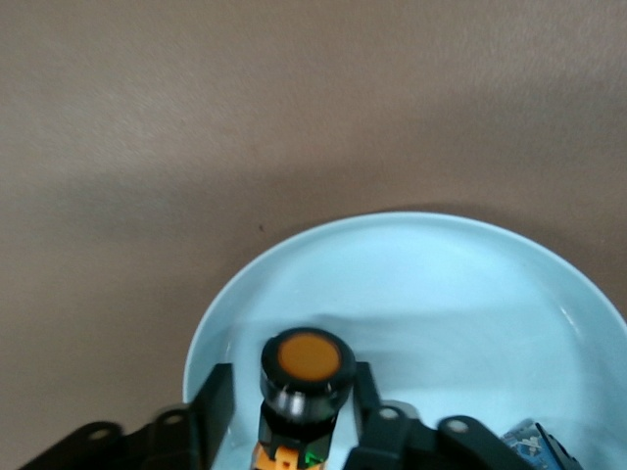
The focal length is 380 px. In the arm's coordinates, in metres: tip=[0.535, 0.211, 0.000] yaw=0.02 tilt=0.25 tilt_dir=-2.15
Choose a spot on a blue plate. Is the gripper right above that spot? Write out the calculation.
Blue plate: at (470, 294)
Spot straight below the gripper: (292, 382)
Gap right in the picture ≈ 0.070 m
Gap up in the picture ≈ 0.044 m
Picture right, in the arm's axes = (cos(yaw), sin(yaw)) = (cos(0.02), sin(0.02)) = (1.000, 0.020)
Picture up, in the arm's axes = (-sin(yaw), cos(yaw)) = (-0.020, 1.000)
Move = gap right × picture right + gap up × picture up = 0.070 × (1.000, 0.020) + 0.044 × (-0.020, 1.000) = (0.069, 0.045) m
New position = tip + move = (0.535, 0.211) + (0.069, 0.045) = (0.604, 0.256) m
Distance to move = √(0.069² + 0.045²) = 0.082 m
Lined up (within 0.02 m)? 0.082 ≥ 0.02, so no
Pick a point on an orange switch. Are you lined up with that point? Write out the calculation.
Orange switch: at (306, 364)
Spot straight below the gripper: (292, 382)
Gap right in the picture ≈ 0.009 m
Gap up in the picture ≈ 0.023 m
Picture right, in the arm's axes = (cos(yaw), sin(yaw)) = (cos(0.02), sin(0.02)) = (1.000, 0.020)
Picture up, in the arm's axes = (-sin(yaw), cos(yaw)) = (-0.020, 1.000)
Move = gap right × picture right + gap up × picture up = 0.009 × (1.000, 0.020) + 0.023 × (-0.020, 1.000) = (0.009, 0.023) m
New position = tip + move = (0.535, 0.211) + (0.009, 0.023) = (0.544, 0.234) m
Distance to move = √(0.009² + 0.023²) = 0.025 m
Lined up (within 0.02 m)? 0.025 ≥ 0.02, so no
